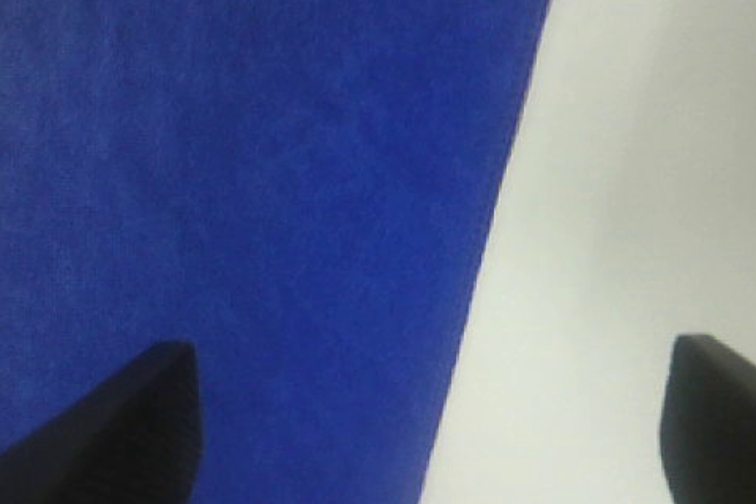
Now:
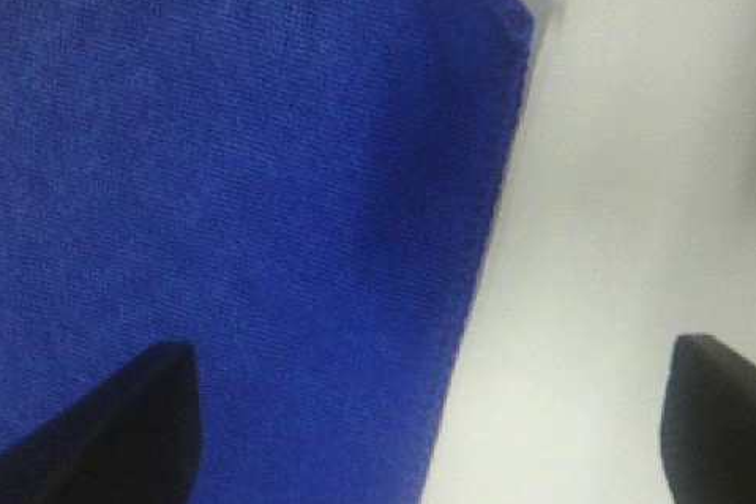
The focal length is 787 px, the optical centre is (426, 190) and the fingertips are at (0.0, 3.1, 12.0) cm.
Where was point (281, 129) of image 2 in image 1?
[397, 24]
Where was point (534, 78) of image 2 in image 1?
out of view
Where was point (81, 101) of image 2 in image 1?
[272, 10]
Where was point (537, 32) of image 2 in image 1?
out of view
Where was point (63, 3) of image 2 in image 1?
out of view
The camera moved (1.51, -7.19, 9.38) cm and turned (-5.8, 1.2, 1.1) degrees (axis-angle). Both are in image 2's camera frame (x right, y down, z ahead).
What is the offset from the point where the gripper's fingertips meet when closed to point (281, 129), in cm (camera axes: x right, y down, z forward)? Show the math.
Match in image 1: (397, 24)
Lens distortion: small
With the camera's turn undone = (397, 24) rotated by (5.8, -1.2, -1.1) degrees = (375, -61)
Shift in y = -61 - 129 = -190 px
Pixels from centre = -61 - 190 = -251 px
Depth = (focal length * move down - pixels from centre * move ahead) / shift = (787 * (-7.19) - (-251) * 9.38) / (-190) = (-5658.53 - (-2354.38)) / (-190) = -3304.15 / (-190) = 17.4 cm
Right of the camera = (x - centre x) * depth / focal length = (281 - 426) * 17.4 / 787 = -3.2 cm
Down from the camera = (y - centre y) * depth / focal length = (129 - 190) * 17.4 / 787 = -1.3 cm
Offset = (right, down, depth) - fingertips = (-3.2, -1.3, 17.4) - (0.0, 3.1, 12.0) = (-3.2, -4.4, 5.4) cm
Between the fingers? no
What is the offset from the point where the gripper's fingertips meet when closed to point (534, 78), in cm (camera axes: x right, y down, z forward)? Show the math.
Match in image 1: out of view, so can't triangulate
Depth by eye ≈ 16.4 cm
Right of the camera = (x - centre x) * depth / focal length = (534 - 426) * 16.4 / 787 = 2.3 cm
Down from the camera = (y - centre y) * depth / focal length = (78 - 190) * 16.4 / 787 = -2.3 cm
Offset = (right, down, depth) - fingertips = (2.3, -2.3, 16.4) - (0.0, 3.1, 12.0) = (2.3, -5.4, 4.4) cm
Between the fingers? no
